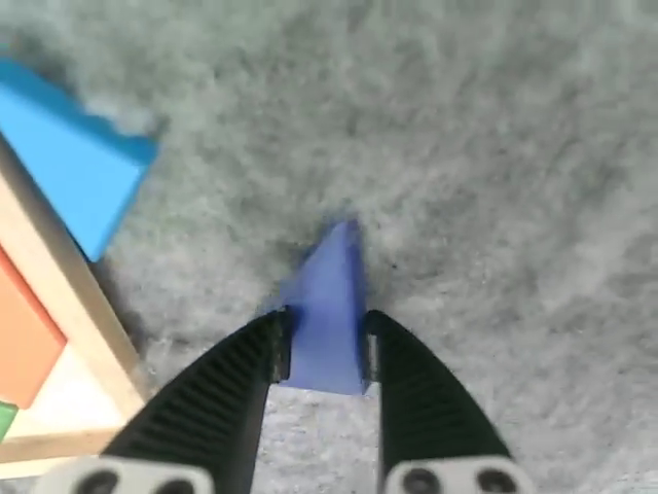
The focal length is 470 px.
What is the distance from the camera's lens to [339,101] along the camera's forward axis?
0.09 meters

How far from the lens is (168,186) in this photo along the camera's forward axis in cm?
9.7

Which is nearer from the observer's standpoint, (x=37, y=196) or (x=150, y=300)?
(x=37, y=196)

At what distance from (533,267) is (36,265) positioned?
11.0 cm

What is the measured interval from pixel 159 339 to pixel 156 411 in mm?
44

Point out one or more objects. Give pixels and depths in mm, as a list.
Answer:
- dark blue triangle [327,300]: 111 mm

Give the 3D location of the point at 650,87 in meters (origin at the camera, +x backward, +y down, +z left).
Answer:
(-0.084, -0.028, -0.059)

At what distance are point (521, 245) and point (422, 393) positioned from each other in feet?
0.14

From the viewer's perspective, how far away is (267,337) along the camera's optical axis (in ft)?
0.36

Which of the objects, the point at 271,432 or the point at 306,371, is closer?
the point at 306,371

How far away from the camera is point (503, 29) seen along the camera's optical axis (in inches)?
3.07

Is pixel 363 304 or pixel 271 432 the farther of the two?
pixel 271 432

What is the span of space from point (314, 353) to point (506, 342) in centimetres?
5.3

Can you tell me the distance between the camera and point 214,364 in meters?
0.10

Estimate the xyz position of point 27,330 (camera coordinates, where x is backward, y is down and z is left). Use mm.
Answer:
(-108, 21, 68)

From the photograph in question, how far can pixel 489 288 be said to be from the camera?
11.5 centimetres

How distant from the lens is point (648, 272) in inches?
4.41

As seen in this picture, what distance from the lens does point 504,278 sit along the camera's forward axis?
11.3cm
